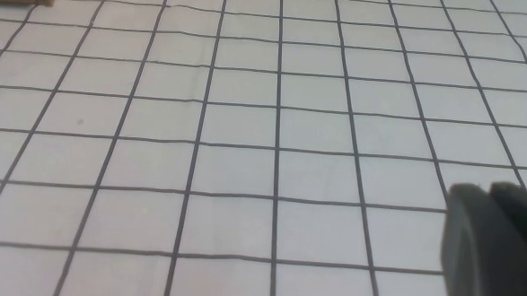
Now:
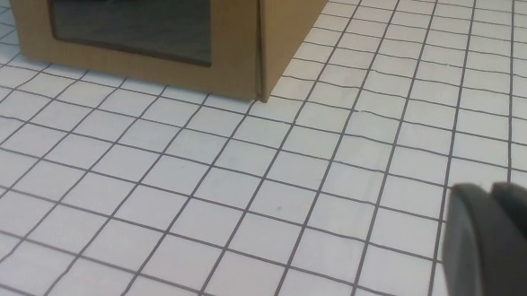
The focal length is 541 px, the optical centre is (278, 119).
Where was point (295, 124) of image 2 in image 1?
[93, 26]
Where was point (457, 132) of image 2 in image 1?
[284, 18]
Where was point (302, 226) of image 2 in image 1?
[112, 138]
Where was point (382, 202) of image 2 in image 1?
[210, 98]
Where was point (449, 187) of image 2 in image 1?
[285, 73]
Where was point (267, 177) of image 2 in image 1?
[60, 89]
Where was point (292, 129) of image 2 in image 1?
[89, 32]
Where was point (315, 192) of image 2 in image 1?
[126, 98]
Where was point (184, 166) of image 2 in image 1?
out of view
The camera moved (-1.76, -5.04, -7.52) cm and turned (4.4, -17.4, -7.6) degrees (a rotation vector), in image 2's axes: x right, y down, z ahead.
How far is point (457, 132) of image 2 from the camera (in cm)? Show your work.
Match in image 1: (284, 18)
Lens distortion: small
With the camera's turn undone = (284, 18) rotated by (-4.4, 17.4, 7.6) degrees = (464, 69)
Disparity in y = 69 − 132 = -63 px
Pixels from centre = 69 − 119 = -50 px
Depth = (focal length × move down − pixels from centre × move ahead) / disparity = (541 × (-5.04) − (-50) × (-7.52)) / (-63) = (-2726.64 − 376) / (-63) = -3102.64 / (-63) = 49.2 cm
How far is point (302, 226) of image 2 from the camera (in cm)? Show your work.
Match in image 1: (112, 138)
Lens distortion: small
With the camera's turn undone = (112, 138) rotated by (-4.4, 17.4, 7.6) degrees = (277, 168)
Disparity in y = 168 − 226 = -58 px
Pixels from centre = 168 − 119 = 49 px
Depth = (focal length × move down − pixels from centre × move ahead) / disparity = (541 × (-5.04) − 49 × (-7.52)) / (-58) = (-2726.64 − (-368.48)) / (-58) = -2358.16 / (-58) = 40.7 cm
